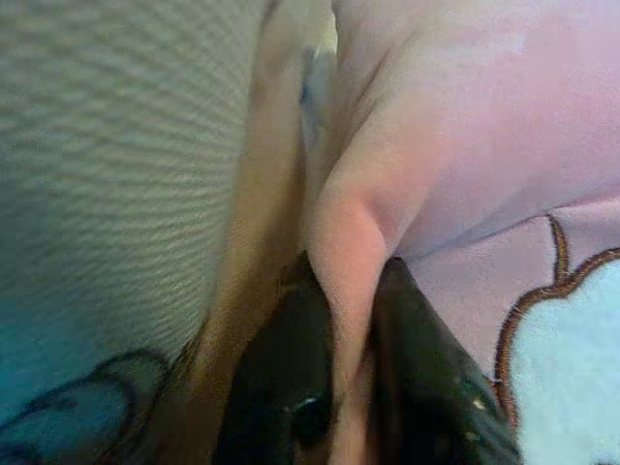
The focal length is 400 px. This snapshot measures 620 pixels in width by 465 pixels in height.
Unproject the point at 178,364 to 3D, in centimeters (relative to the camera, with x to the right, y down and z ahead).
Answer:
(-3.0, 3.0, 8.9)

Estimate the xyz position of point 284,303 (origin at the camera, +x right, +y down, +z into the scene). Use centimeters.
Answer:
(-0.5, 1.2, 6.5)

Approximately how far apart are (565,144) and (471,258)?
34mm

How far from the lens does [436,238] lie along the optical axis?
92 mm

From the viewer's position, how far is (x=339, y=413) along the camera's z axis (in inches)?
2.69

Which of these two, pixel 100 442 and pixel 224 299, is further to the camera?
pixel 224 299

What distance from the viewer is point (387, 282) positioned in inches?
2.90

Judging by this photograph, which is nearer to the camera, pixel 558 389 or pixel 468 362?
pixel 468 362

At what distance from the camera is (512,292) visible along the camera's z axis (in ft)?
0.314

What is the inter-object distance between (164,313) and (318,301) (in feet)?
0.108

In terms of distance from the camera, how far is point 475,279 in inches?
3.78

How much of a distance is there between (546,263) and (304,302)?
6.9 cm

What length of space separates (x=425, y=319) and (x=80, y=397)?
6.4 cm

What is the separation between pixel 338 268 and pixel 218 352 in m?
0.045

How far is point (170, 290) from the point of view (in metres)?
0.078

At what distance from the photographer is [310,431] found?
63mm

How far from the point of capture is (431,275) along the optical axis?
0.097m

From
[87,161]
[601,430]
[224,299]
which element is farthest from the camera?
[224,299]

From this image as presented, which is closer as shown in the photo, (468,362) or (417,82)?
(468,362)

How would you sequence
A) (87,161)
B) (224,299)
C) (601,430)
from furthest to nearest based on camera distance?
1. (224,299)
2. (601,430)
3. (87,161)

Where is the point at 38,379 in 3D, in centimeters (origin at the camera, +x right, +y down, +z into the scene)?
(-4.6, 2.5, 6.7)

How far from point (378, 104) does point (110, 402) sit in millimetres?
85

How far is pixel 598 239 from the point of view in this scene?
98mm
